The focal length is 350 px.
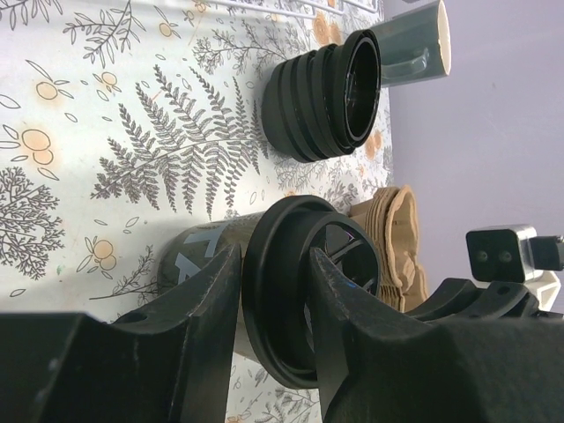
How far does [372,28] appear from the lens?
0.42 meters

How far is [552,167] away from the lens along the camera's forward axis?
20.20 inches

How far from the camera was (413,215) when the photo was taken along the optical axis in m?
0.43

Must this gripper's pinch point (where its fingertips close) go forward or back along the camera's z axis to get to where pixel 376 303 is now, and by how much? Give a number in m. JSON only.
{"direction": "back", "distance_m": 0.063}

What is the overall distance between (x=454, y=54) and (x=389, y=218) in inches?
15.31

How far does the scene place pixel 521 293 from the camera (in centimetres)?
20.8

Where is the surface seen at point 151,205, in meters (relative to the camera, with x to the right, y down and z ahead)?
(-0.073, -0.005, 0.203)

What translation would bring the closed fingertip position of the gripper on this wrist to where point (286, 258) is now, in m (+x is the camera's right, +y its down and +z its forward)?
(0.006, 0.000, -0.011)

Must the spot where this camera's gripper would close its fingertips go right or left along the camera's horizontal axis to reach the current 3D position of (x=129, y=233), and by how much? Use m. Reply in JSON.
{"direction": "left", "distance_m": 0.079}

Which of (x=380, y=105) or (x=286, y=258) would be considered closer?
(x=286, y=258)

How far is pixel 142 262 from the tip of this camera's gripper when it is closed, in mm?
89

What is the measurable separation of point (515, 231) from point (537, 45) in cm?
43.2

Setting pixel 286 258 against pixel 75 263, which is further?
pixel 75 263

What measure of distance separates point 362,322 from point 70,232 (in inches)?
5.94

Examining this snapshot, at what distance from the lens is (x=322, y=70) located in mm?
252

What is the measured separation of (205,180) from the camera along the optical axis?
9.40 inches

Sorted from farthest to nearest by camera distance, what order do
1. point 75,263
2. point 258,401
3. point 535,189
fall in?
point 535,189
point 258,401
point 75,263

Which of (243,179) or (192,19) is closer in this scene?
(192,19)

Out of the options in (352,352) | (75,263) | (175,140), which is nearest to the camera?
(352,352)

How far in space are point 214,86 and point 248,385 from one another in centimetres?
22.9

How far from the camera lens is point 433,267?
625 mm

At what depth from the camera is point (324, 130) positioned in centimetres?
26.1

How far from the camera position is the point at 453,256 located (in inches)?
23.80

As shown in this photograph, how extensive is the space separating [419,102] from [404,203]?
0.28m

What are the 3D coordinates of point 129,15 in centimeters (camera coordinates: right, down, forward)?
(-8.2, -11.3, 19.3)

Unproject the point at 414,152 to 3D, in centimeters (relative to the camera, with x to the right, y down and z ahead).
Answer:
(25.0, -11.2, 61.7)

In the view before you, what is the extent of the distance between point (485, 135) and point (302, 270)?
21.80 inches
